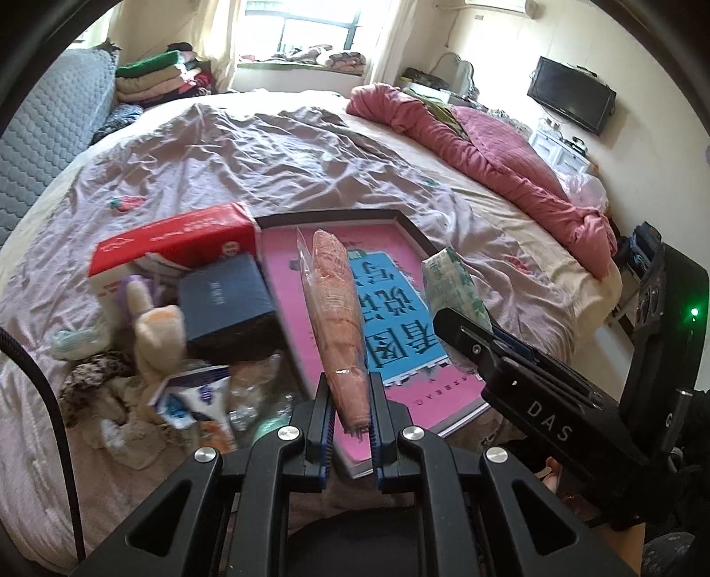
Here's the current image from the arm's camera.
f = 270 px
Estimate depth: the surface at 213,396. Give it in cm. Looking through the camera, the surface at 213,396 is about 16.2 cm away.
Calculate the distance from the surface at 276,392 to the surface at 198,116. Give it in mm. Between the surface at 276,392 and the surface at 198,116, the distance is 721 mm.
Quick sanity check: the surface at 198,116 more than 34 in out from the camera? no
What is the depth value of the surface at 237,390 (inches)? The surface at 237,390 sits 7.1 in from the camera.
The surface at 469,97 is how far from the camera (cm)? Relative to the camera, the surface at 469,97 sits at a depth of 201.8 cm.
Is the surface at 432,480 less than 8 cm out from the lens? yes
